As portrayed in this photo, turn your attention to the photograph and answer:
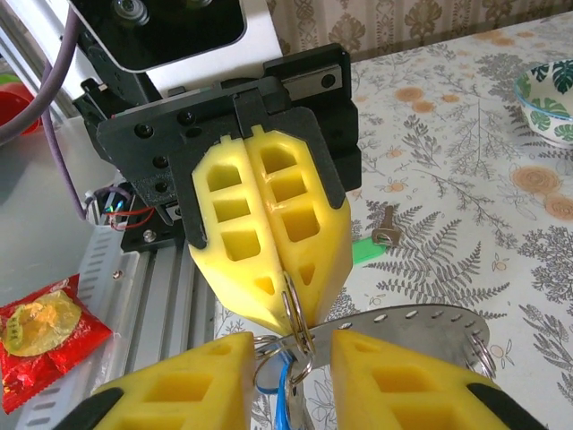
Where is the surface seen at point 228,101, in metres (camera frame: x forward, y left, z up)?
(0.126, 0.022, 0.041)

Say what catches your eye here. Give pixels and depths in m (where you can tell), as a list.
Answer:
- green key (368,252): 0.315 m
- keyring (299,331)

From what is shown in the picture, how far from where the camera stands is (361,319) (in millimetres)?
106

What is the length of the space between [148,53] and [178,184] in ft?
0.138

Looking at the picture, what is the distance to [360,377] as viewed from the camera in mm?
66

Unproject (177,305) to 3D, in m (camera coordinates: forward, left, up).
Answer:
(0.318, 0.102, -0.082)

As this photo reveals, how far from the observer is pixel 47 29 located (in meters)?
0.283

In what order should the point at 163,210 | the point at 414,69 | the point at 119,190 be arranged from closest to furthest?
the point at 163,210, the point at 119,190, the point at 414,69

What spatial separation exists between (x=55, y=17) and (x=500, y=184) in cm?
42.2

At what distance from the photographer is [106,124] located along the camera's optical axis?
0.413ft

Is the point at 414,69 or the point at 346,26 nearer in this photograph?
the point at 414,69

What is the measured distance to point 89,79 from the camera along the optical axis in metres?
0.299

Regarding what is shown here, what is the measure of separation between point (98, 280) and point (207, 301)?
5.07 inches

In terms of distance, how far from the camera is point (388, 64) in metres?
0.569

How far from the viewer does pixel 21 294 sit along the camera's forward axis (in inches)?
14.21

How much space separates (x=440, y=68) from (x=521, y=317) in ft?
1.343

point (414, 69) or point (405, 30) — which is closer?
point (414, 69)

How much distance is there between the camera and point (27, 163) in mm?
566
